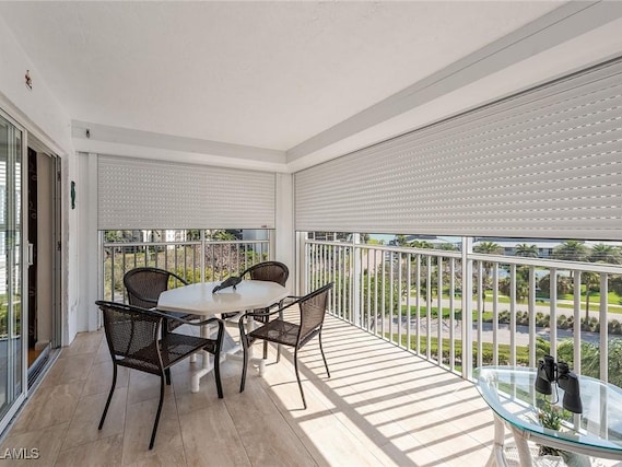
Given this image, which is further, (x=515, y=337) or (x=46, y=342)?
(x=46, y=342)

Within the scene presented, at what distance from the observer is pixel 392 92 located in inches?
102

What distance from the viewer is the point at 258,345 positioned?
11.0ft

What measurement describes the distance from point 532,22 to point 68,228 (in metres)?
4.37

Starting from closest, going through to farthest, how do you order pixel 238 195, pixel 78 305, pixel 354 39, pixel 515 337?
pixel 354 39, pixel 515 337, pixel 78 305, pixel 238 195

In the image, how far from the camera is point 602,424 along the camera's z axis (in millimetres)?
1314

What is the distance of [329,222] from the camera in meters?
4.30

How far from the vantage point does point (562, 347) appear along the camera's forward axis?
223cm

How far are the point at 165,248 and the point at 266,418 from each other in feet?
10.0

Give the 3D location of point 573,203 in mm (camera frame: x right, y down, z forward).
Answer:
(1661, -186, 1856)

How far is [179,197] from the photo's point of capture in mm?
4206

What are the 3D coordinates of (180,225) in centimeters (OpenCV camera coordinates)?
(-184, -11, 421)

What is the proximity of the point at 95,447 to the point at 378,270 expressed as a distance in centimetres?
307

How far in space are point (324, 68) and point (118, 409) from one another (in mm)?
2950

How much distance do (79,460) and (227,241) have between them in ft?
10.8

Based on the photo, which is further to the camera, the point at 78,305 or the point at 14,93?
the point at 78,305

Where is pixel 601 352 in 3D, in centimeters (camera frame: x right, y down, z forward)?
(192, 79, 194)

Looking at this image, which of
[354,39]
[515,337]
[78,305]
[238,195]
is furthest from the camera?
[238,195]

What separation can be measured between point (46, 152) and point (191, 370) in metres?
2.59

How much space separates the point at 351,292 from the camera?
4213 millimetres

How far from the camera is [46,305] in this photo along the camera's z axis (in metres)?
3.22

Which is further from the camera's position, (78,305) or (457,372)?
(78,305)

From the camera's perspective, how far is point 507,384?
1.65 m
